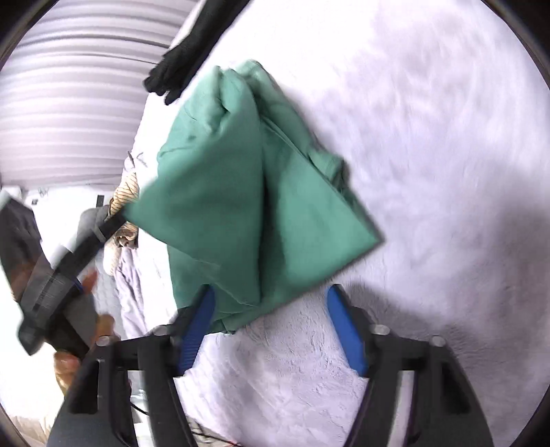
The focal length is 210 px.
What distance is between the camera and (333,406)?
111 mm

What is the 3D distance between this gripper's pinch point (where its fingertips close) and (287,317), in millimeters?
38

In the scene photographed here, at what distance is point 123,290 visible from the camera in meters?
0.966

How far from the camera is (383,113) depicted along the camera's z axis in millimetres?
90

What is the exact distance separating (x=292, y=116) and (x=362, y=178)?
0.071 meters

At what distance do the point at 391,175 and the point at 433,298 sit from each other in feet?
0.213

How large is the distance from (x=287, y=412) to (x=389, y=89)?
10.36 inches

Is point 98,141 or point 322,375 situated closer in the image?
point 322,375

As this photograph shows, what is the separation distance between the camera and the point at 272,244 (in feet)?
0.503

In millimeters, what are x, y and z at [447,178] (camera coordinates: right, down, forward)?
(81, -25, 68)

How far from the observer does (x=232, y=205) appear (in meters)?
0.130

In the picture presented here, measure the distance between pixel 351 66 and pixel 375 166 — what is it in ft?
0.237

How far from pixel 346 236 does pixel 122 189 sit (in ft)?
3.550

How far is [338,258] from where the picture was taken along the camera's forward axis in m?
0.115

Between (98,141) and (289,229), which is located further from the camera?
(98,141)

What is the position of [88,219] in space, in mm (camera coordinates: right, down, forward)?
(-1658, -133, 1409)

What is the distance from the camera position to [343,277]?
0.388 feet

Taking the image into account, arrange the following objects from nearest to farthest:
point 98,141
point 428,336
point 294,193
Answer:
point 428,336 < point 294,193 < point 98,141

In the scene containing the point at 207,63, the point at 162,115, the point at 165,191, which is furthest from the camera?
the point at 162,115

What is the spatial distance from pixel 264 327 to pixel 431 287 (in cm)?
13.9

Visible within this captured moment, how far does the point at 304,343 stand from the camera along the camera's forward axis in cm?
13.9

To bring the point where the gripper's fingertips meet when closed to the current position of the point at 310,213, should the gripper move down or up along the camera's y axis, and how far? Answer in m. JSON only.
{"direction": "up", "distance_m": 0.049}

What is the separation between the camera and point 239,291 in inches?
5.82

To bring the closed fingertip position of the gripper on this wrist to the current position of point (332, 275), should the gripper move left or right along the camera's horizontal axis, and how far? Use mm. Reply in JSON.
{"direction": "right", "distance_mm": 37}

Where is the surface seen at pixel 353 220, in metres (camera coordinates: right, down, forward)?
(0.044, -0.007, 0.106)

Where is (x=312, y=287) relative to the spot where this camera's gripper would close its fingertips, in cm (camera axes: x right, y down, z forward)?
(2.7, -0.1, 0.6)

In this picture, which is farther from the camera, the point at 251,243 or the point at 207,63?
the point at 207,63
